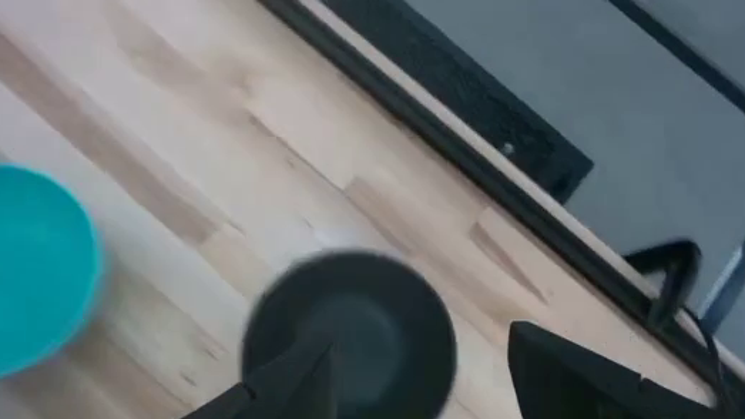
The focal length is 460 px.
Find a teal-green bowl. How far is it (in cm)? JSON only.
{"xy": [13, 254], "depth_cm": 37.0}
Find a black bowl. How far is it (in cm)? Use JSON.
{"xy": [352, 298], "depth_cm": 37.1}
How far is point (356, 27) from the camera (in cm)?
78.9
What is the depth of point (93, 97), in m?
0.419
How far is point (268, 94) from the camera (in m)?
0.447
